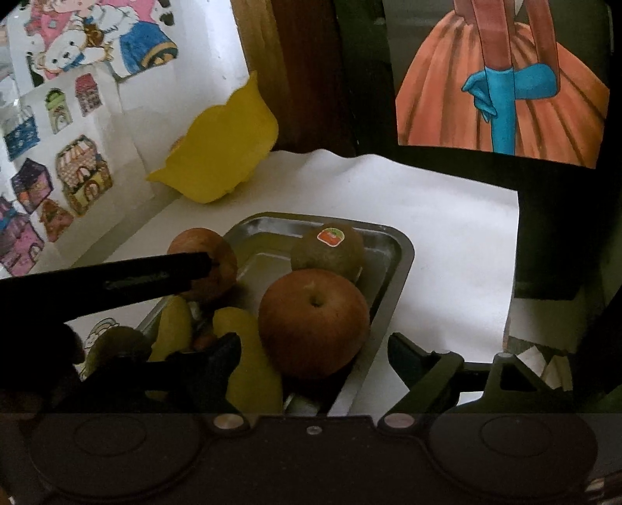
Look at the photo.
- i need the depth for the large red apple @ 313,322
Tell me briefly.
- Close to 6.0 inches.
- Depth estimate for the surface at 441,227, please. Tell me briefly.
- It's 12.2 inches away.
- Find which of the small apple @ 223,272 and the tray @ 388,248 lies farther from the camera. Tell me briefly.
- Looks like the tray.
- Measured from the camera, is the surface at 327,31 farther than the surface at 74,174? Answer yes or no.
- Yes.
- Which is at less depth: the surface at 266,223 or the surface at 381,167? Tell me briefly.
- The surface at 266,223 is closer to the camera.
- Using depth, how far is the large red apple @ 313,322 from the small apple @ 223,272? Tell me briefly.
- It's about 4.6 inches.
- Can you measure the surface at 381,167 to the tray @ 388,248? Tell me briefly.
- They're about 7.6 inches apart.
